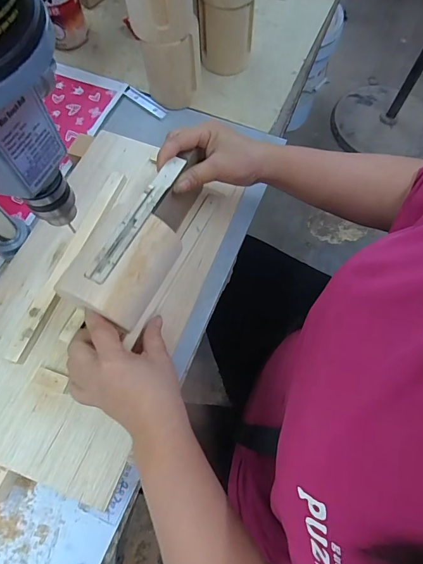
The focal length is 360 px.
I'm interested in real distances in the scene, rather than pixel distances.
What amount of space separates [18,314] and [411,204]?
1.331 feet

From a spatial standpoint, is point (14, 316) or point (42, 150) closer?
point (42, 150)

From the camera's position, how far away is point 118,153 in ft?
1.521

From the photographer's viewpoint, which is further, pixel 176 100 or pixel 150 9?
pixel 176 100

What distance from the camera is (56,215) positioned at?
27.1 cm

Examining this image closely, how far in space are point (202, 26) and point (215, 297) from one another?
0.386 meters

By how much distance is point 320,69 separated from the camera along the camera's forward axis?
117.2 centimetres

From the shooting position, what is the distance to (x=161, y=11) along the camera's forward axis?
16.07 inches

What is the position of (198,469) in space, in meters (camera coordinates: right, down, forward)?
(-0.009, 0.142, 0.274)

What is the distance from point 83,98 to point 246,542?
0.590 meters

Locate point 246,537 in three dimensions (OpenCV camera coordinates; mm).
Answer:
(26, 184, 259)

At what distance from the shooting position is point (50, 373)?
35.6cm

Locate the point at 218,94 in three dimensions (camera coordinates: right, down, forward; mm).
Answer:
(12, -287, 543)

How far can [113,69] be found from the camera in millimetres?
572

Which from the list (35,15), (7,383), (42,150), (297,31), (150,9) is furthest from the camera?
(297,31)

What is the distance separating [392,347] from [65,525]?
1.099 feet

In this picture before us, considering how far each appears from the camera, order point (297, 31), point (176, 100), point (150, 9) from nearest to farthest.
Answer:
point (150, 9) < point (176, 100) < point (297, 31)

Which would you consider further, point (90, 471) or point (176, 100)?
point (176, 100)

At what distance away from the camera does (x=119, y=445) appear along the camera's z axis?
0.337 m

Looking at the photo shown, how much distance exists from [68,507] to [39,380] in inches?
4.81

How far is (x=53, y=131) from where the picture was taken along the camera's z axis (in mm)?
221

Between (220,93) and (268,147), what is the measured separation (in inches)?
9.59

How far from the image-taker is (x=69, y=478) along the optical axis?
0.328 meters
